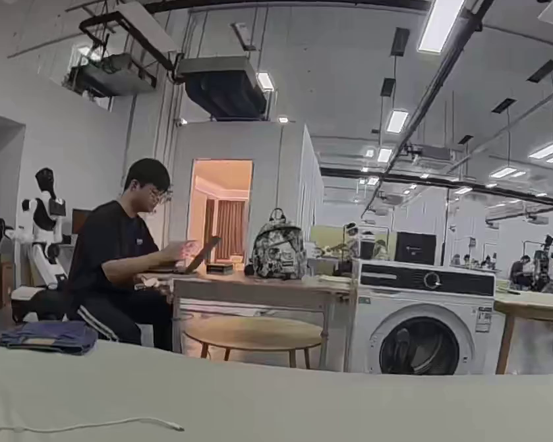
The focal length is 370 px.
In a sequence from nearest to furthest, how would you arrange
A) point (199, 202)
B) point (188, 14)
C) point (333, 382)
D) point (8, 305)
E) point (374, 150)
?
point (333, 382) < point (8, 305) < point (188, 14) < point (199, 202) < point (374, 150)

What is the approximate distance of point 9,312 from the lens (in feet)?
12.012

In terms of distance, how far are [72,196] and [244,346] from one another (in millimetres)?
4830

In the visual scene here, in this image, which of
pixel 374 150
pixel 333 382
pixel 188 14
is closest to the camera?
pixel 333 382

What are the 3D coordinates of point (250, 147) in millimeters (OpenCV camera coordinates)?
(-470, -1328, 6758)

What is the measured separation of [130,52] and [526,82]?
8068 millimetres

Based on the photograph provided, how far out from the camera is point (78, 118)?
17.773ft

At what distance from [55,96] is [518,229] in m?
8.796

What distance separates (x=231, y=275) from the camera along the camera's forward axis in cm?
176.3

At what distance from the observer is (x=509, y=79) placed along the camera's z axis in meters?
7.221

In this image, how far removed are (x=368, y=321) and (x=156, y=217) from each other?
5593 mm

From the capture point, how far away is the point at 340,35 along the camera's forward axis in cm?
703.6

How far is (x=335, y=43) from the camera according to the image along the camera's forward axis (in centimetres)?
737.8

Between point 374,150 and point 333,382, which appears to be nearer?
point 333,382

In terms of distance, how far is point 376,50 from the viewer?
750.1 cm

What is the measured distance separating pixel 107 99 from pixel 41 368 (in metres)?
6.682

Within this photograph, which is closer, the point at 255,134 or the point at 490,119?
the point at 255,134

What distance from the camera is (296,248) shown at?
1.720 meters

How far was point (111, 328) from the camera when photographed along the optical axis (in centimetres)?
141.9

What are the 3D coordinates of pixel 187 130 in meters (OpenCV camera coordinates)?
(-1.673, -1.735, 6.946)

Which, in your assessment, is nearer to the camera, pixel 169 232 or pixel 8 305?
pixel 8 305

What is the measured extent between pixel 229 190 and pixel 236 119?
1.367 m

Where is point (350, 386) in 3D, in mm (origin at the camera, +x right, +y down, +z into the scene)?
(173, 389, 813)
